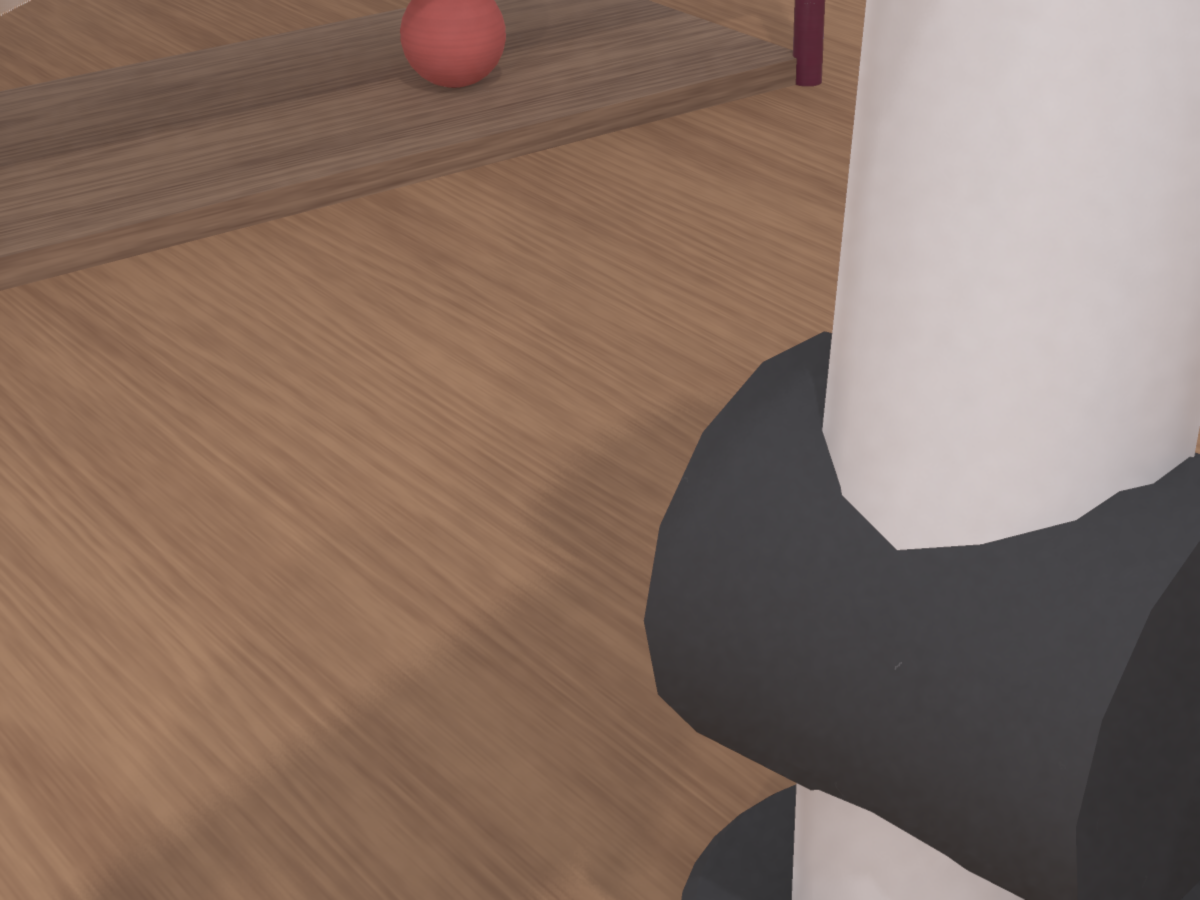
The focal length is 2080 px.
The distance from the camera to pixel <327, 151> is 104 centimetres.
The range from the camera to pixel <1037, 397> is 40 centimetres.
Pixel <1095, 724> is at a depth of 39 centimetres.
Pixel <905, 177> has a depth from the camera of 40 centimetres.
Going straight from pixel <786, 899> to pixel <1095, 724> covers 14 centimetres.
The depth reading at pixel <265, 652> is 67 centimetres.
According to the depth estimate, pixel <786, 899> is 51 centimetres from the camera.
